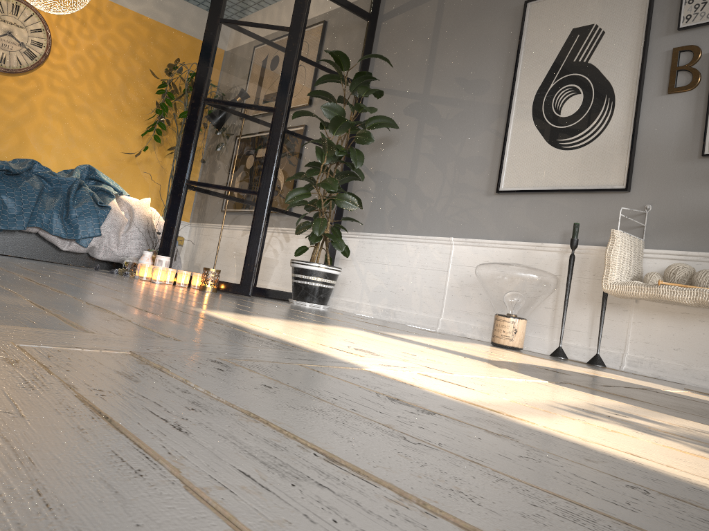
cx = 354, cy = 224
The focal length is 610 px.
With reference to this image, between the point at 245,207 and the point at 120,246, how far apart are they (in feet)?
3.01

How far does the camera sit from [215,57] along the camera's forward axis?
4036 millimetres

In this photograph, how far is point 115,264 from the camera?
4199mm

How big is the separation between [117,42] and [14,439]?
6.56 m

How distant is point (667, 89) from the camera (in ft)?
10.1

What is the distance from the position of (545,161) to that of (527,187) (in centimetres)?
18

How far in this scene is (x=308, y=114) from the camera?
4.04 metres

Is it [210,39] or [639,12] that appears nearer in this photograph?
[639,12]

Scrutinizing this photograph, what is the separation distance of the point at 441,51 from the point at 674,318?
2.42 metres

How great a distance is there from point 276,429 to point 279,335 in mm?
1028

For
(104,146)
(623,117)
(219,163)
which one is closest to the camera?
(623,117)

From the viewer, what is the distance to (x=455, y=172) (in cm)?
402

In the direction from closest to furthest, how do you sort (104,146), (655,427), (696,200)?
(655,427) < (696,200) < (104,146)

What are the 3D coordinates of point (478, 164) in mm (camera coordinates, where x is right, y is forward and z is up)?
(789, 3889, 378)

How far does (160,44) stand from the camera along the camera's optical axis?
6.58 metres

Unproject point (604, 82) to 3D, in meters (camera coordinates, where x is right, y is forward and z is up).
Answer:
(1.35, 3.31, 0.76)

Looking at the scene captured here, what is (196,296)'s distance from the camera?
9.62 feet

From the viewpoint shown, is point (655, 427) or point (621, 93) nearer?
point (655, 427)

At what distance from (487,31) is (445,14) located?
0.47m

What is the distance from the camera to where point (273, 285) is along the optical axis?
175 inches

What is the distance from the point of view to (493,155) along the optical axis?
3815 millimetres

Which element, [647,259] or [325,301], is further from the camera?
[325,301]

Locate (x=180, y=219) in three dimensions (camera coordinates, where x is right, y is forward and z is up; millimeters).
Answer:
(-1114, 3919, 27)
